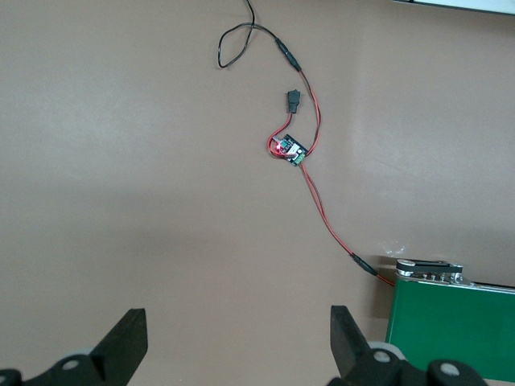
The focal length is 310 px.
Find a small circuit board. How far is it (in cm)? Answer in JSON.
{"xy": [288, 146], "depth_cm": 54.1}
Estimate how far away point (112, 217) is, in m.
0.566
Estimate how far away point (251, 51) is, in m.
0.536
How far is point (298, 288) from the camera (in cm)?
57.4
